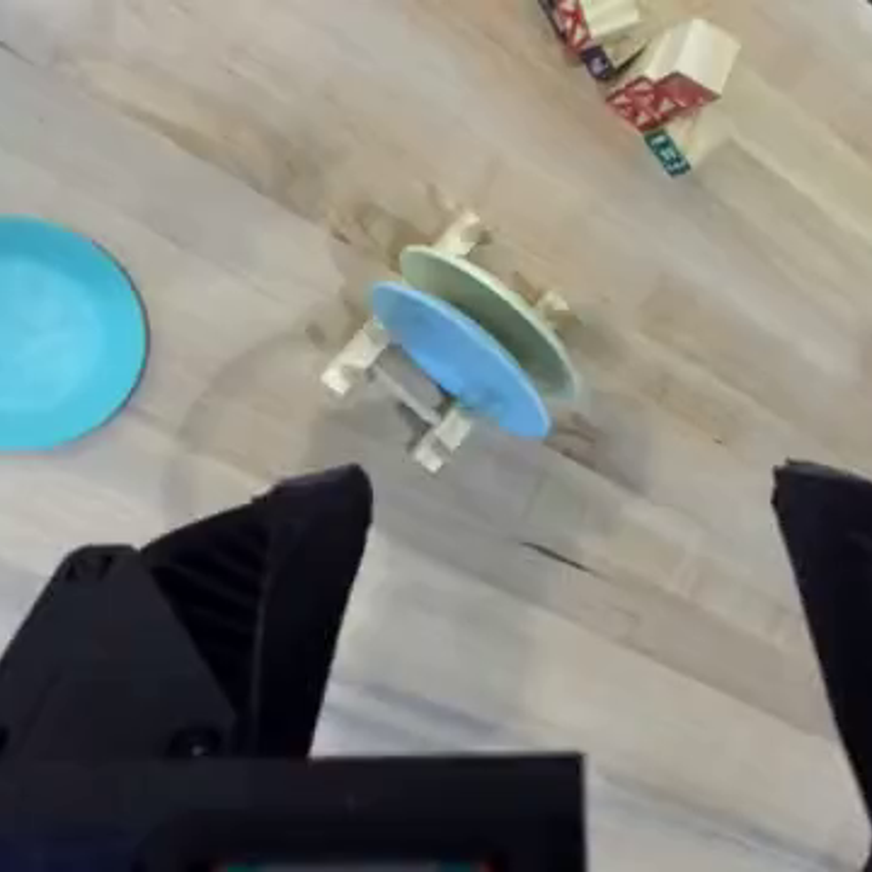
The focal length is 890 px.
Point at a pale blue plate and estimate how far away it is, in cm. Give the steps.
Pixel: (10, 313)
Edge pixels: (13, 216), (13, 449)
Size in pixels = 449 - 216 = 233 px
True size: about 11.5 cm
Distance from the camera = focal length * true size / size in pixels = 890 * 11.5 / 233 = 43.9 cm
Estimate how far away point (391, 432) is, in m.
0.511
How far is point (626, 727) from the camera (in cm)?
57.9
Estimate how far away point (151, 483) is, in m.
0.471
